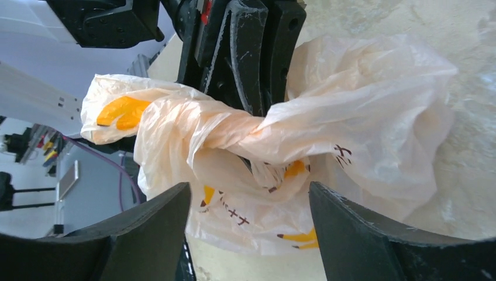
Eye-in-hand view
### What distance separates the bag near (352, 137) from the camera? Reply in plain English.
The bag sits about 157 millimetres away.

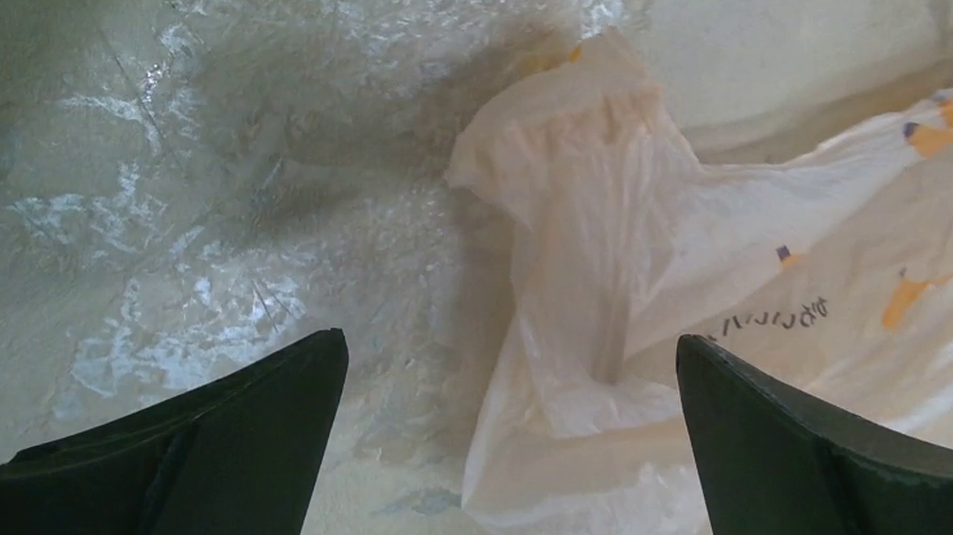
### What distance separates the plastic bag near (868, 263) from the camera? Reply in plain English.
The plastic bag sits about 245 millimetres away.

